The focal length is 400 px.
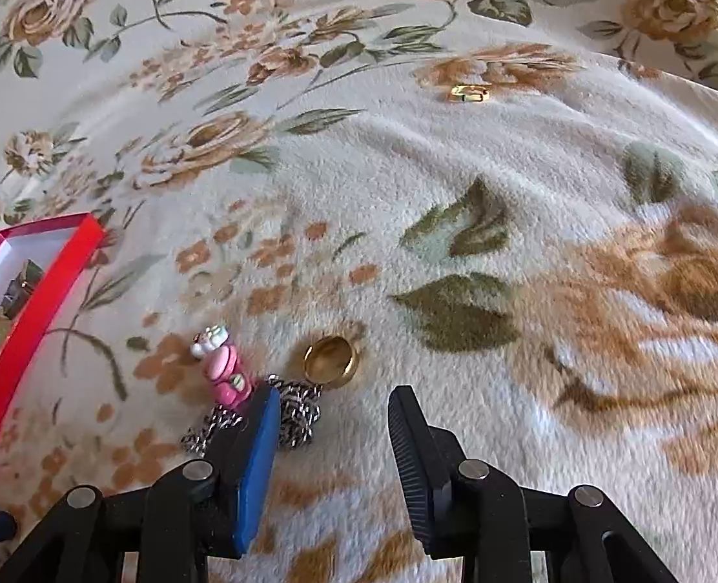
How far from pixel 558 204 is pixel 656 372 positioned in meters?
0.098

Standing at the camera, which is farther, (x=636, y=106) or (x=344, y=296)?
(x=636, y=106)

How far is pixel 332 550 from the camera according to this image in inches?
4.21

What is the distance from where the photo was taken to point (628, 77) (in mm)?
253

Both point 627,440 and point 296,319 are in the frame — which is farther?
point 296,319

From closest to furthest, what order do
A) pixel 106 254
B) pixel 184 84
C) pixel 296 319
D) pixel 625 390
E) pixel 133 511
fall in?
pixel 133 511 < pixel 625 390 < pixel 296 319 < pixel 106 254 < pixel 184 84

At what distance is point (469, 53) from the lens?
1.050 feet

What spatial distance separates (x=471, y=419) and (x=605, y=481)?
53 mm

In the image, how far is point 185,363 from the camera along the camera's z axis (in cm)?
18.2

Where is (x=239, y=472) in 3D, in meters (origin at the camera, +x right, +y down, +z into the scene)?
(-0.025, 0.039, 0.075)

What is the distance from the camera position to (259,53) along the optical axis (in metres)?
0.426

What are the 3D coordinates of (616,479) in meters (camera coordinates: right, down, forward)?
(0.084, 0.060, 0.098)

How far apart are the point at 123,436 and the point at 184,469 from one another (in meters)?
0.119

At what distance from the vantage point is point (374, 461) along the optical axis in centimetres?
12.6

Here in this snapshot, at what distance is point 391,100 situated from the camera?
0.938ft

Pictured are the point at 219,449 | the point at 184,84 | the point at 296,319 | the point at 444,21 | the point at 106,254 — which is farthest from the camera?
the point at 184,84

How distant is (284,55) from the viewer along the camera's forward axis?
1.324 feet

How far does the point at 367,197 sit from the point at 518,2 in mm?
395

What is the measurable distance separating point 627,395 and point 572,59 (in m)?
0.320

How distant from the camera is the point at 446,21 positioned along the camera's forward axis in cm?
37.9

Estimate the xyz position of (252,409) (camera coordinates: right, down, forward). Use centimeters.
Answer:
(-2.9, 3.3, 10.4)

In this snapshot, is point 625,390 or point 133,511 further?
point 625,390

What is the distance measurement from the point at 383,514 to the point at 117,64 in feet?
2.026
